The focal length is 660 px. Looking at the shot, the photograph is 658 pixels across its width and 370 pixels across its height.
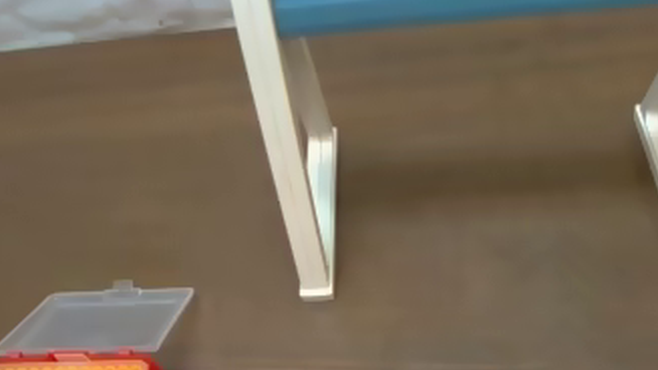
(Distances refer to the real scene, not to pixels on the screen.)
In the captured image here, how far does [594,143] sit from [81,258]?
0.447 metres

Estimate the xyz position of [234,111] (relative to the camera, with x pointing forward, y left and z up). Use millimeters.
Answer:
(643, 91, 70)

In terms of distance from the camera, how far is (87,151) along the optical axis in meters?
0.642

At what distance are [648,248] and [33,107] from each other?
0.599 metres

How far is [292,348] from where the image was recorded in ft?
1.587

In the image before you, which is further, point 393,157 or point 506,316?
point 393,157

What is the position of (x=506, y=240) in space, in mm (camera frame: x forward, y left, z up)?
(511, -138, -43)

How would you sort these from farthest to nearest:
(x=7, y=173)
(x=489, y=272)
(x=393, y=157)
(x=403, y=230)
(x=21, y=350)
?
(x=7, y=173)
(x=393, y=157)
(x=403, y=230)
(x=489, y=272)
(x=21, y=350)

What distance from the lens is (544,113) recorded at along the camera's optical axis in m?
0.582

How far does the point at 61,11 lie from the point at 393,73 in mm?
367

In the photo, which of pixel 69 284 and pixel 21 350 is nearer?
pixel 21 350

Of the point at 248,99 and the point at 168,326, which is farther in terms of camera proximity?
the point at 248,99

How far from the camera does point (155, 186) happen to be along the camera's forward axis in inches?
23.67

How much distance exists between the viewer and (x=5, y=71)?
0.739 metres

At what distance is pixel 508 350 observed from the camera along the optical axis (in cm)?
45.7

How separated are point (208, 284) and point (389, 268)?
145mm

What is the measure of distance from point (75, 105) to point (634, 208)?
1.769ft

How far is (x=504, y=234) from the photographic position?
515 mm

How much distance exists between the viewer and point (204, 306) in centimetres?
51.7

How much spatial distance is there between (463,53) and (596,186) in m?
0.192

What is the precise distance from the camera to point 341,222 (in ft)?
1.790

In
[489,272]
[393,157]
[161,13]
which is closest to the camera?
[489,272]

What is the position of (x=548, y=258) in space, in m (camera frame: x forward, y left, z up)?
(0.496, -0.167, -0.056)
